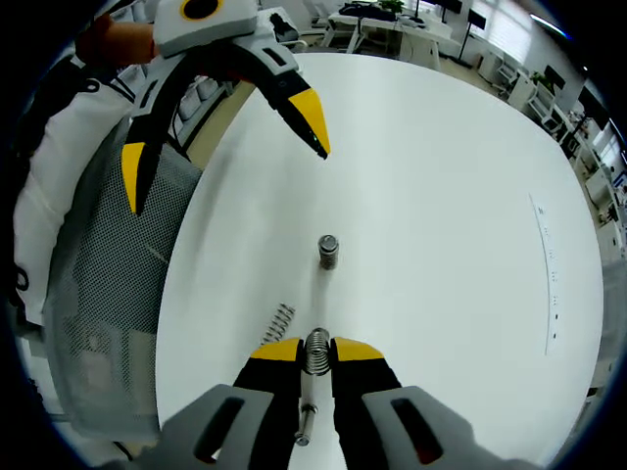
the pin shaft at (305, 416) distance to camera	0.146 meters.
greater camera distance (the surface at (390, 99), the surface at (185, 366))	The surface at (390, 99).
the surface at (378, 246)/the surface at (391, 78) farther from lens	The surface at (391, 78).
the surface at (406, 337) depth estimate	0.175 meters.
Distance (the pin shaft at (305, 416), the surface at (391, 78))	0.617 meters.
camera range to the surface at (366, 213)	0.224 meters.
